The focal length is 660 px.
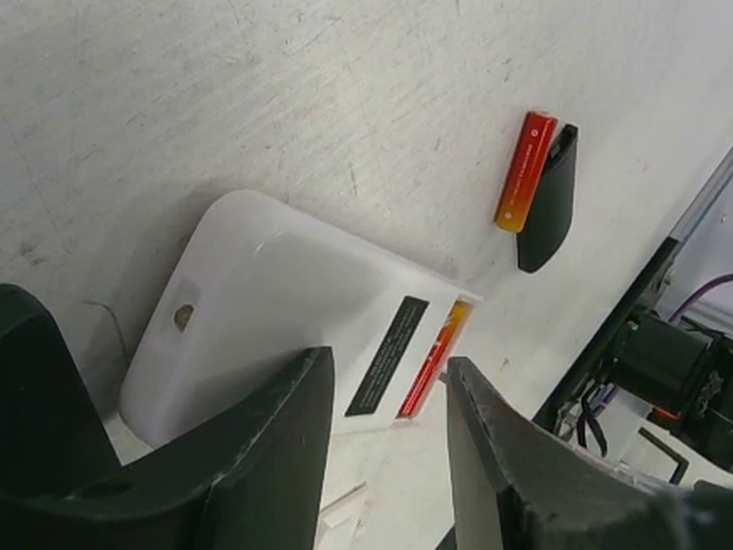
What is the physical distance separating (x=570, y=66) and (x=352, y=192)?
0.387 ft

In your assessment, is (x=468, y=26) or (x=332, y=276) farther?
(x=468, y=26)

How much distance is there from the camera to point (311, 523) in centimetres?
12.7

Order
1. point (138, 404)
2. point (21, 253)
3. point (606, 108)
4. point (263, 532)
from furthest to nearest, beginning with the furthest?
point (606, 108) → point (138, 404) → point (21, 253) → point (263, 532)

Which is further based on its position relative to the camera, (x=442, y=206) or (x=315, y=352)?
(x=442, y=206)

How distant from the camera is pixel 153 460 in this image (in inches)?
3.40

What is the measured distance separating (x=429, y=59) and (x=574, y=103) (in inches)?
4.20

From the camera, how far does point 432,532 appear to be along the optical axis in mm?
357

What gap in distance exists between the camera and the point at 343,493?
0.244 m

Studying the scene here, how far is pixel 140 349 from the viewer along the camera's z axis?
0.434 feet

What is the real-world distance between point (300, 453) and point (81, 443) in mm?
40

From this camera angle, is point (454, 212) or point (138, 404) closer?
point (138, 404)

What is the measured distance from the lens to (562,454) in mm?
87

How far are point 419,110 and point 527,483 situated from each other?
12.2 centimetres

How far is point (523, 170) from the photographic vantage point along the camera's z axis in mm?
230

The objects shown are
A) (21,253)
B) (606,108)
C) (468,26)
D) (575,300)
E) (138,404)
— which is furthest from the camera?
(575,300)

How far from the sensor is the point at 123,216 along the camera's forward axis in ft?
0.395

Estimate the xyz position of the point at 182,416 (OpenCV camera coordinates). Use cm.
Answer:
(-3.6, 2.8, 13.1)

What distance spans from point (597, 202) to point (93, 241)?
0.895ft

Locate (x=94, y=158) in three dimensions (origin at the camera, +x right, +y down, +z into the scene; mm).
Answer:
(-44, -19, 112)

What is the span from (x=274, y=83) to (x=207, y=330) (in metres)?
0.051

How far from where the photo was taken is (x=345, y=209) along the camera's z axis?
0.557 feet

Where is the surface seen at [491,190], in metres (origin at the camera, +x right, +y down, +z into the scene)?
(0.044, -0.030, 0.231)
